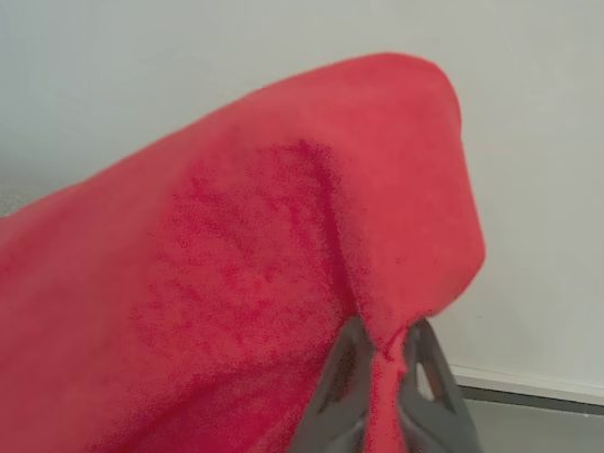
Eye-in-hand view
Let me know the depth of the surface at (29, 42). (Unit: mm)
383mm
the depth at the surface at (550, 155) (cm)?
41.7cm
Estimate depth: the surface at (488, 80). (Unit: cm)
38.5cm
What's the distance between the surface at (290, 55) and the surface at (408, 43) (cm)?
7.6cm
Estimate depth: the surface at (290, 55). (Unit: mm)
381mm
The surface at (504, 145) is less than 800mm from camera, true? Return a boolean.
True
